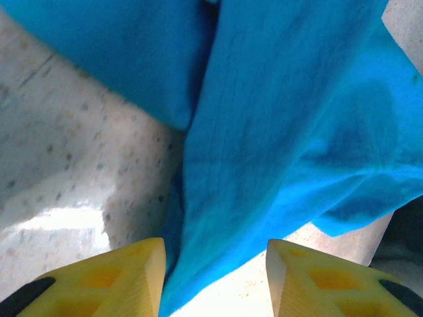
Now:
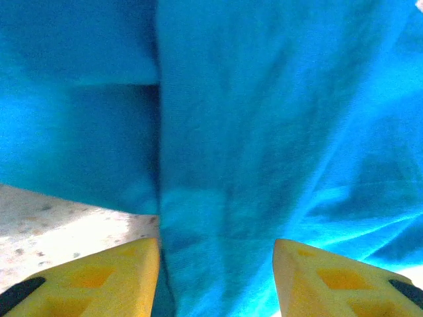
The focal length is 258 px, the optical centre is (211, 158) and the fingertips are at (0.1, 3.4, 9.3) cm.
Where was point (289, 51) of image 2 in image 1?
[307, 10]
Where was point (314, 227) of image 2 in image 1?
[303, 171]
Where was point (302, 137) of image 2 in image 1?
[307, 84]
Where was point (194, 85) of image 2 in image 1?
[241, 15]
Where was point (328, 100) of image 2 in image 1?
[329, 58]
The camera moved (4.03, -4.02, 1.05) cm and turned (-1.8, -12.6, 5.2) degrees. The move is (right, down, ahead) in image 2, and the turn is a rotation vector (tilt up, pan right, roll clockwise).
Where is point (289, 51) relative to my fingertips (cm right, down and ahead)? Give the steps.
Same point in image 1: (307, 10)
Lens distortion: small
With the camera's turn undone = (307, 10) rotated by (1.8, 12.6, -5.2) degrees = (364, -31)
Parallax in y = -31 - 51 = -82 px
Pixels from centre = -31 - 158 = -189 px
Depth = (focal length × move down - pixels from centre × move ahead) / parallax = (258 × (-4.02) - (-189) × 1.05) / (-82) = (-1037.16 - (-198.45)) / (-82) = -838.71 / (-82) = 10.2 cm
Right of the camera = (x - centre x) × depth / focal length = (289 - 211) × 10.2 / 258 = 3.1 cm
Down from the camera = (y - centre y) × depth / focal length = (51 - 158) × 10.2 / 258 = -4.2 cm
Offset = (right, down, depth) - fingertips = (3.1, -4.2, 10.2) - (0.1, 3.4, 9.3) = (3.0, -7.6, 0.9) cm
Would closing now pinch that exact spot? no
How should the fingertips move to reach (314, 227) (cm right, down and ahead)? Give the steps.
Same point in image 1: (303, 171)
Lens distortion: small
With the camera's turn undone = (303, 171) rotated by (1.8, 12.6, -5.2) degrees = (374, 152)
Parallax in y = 152 - 227 = -75 px
Pixels from centre = 152 - 158 = -6 px
Depth = (focal length × move down - pixels from centre × move ahead) / parallax = (258 × (-4.02) - (-6) × 1.05) / (-75) = (-1037.16 - (-6.3)) / (-75) = -1030.86 / (-75) = 13.7 cm
Right of the camera = (x - centre x) × depth / focal length = (314 - 211) × 13.7 / 258 = 5.5 cm
Down from the camera = (y - centre y) × depth / focal length = (227 - 158) × 13.7 / 258 = 3.7 cm
Offset = (right, down, depth) - fingertips = (5.5, 3.7, 13.7) - (0.1, 3.4, 9.3) = (5.4, 0.3, 4.4) cm
Would closing now pinch that exact spot? no
